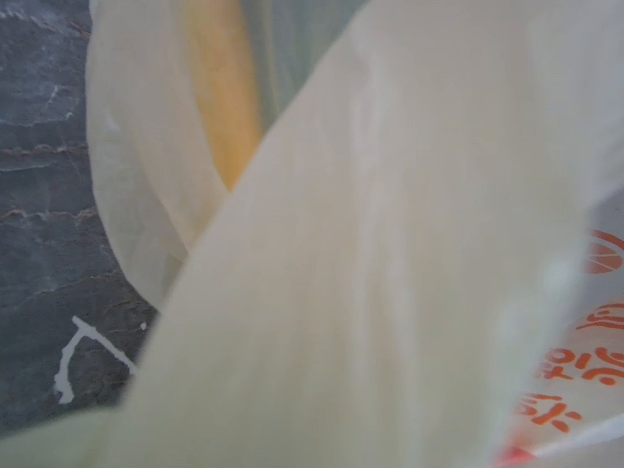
Seen from the camera, the spot at pixel (20, 352) lies at a depth of 3.1 inches.
Along the camera's viewing axis, the spot at pixel (79, 413) is 3.4 inches out.
Seen from the camera, the spot at pixel (62, 309) lies at a depth of 3.3 inches.
The depth of the spot at pixel (132, 381) is 3.8 inches.
Looking through the camera, the spot at pixel (46, 227) is about 3.3 inches away.
The real-world distance between the spot at pixel (79, 413) and the spot at pixel (46, 227) is approximately 2.3 inches.
From where the picture was taken, the spot at pixel (105, 210) is about 3.6 inches away.
In the real scene, the spot at pixel (132, 381) and the spot at pixel (105, 210) are separated by 2.3 inches, point to point.
